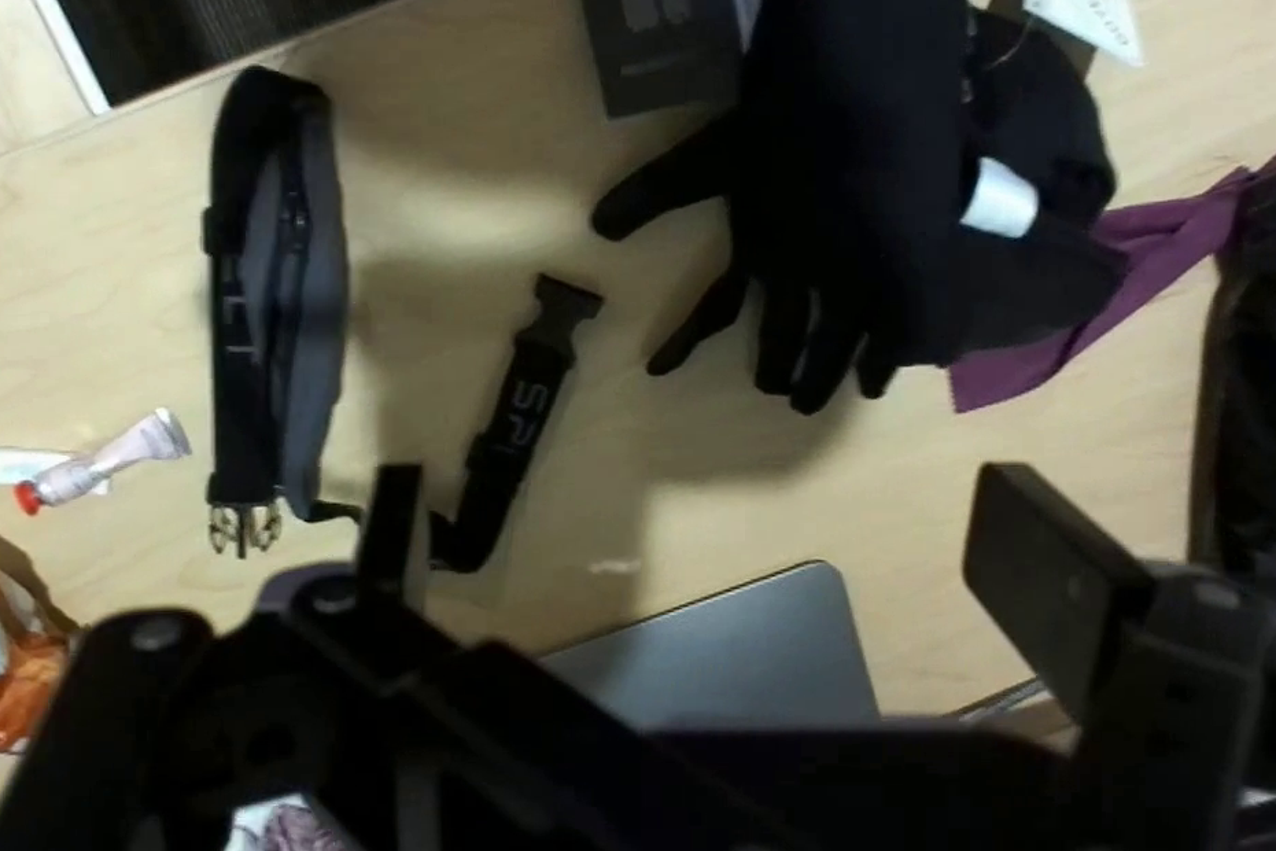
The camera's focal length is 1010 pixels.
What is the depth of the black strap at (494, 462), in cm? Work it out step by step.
Physical span: about 15.2 cm
Endpoints: (447, 568), (573, 286)
Span in pixels = sqrt((573 - 447)^2 + (568 - 286)^2) = 309 px
Depth = focal length * physical span / span in pixels = 1010 * 15.2 / 309 = 49.7 cm
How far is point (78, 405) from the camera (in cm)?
48.6
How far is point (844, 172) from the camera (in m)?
0.417
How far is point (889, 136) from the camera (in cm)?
40.4
